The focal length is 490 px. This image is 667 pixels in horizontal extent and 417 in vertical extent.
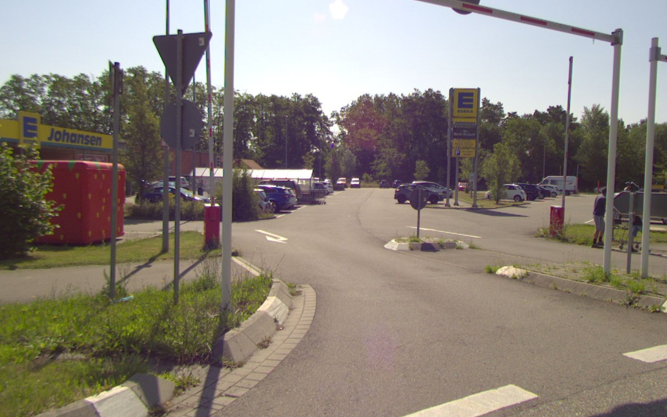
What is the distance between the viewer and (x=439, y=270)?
9364 mm

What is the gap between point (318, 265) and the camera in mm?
9797

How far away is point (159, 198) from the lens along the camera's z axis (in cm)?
3019

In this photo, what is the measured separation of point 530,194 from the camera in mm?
47782

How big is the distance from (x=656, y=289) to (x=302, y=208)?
27.3 metres

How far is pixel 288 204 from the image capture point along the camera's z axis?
97.7 ft

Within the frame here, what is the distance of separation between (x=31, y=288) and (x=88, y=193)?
671 cm

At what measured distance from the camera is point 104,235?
14.0 metres

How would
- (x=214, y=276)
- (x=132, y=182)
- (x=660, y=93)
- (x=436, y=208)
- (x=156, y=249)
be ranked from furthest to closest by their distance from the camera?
(x=436, y=208) > (x=132, y=182) > (x=156, y=249) > (x=660, y=93) > (x=214, y=276)

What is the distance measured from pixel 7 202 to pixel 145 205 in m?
15.3

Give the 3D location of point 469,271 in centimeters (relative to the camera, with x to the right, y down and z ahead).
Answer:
(253, 113, 918)

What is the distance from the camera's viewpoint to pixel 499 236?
54.1 feet

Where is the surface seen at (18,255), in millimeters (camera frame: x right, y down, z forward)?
(-6593, 944, 10319)

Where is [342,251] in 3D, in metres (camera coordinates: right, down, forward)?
(0.22, 1.00, 11.87)

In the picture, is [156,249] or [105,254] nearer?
[105,254]

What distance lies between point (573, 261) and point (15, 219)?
11.3 m

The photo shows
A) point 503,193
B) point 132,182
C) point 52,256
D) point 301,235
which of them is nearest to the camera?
point 52,256

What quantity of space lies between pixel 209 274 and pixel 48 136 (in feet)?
94.4

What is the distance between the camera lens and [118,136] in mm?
6014

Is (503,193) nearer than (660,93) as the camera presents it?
No

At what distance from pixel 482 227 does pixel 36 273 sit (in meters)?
16.3

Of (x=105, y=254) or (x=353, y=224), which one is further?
(x=353, y=224)

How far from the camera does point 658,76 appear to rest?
7606mm
